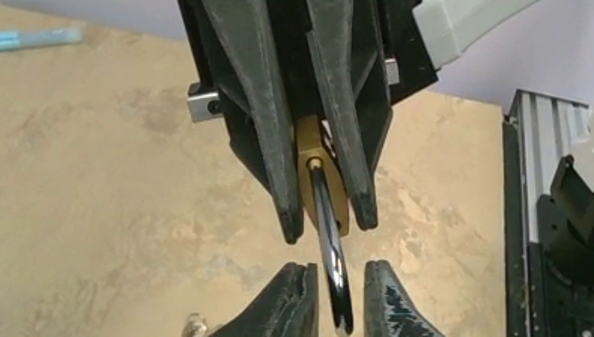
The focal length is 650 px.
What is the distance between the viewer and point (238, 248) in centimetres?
64.4

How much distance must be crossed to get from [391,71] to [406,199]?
1.578 ft

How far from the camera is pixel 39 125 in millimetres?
754

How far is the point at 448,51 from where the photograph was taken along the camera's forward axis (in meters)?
0.346

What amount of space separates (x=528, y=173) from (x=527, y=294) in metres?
0.178

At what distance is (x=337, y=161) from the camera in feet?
0.587

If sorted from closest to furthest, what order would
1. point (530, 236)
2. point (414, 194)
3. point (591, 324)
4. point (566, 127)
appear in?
point (591, 324), point (530, 236), point (414, 194), point (566, 127)

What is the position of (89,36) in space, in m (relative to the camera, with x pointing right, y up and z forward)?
(-0.269, 0.173, 0.887)

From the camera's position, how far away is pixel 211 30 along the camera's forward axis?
20.6 cm

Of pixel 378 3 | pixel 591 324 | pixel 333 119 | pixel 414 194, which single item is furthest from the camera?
pixel 414 194

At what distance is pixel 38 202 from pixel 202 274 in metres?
0.187

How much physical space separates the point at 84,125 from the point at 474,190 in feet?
1.468

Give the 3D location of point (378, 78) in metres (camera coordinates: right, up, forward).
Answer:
(0.027, 0.029, 0.211)

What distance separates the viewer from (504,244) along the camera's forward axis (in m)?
0.670

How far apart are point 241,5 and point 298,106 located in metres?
0.035

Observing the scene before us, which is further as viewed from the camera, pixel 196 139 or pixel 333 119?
pixel 196 139

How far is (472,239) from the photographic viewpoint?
0.671 metres

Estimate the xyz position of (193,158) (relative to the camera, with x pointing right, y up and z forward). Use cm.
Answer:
(-11.1, 1.1, 73.2)

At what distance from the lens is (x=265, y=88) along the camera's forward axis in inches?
7.13

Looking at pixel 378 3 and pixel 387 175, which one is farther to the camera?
pixel 387 175

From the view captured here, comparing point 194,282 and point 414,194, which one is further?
point 414,194

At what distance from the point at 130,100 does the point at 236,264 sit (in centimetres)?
27.6

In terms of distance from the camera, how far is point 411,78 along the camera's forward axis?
34.7 centimetres
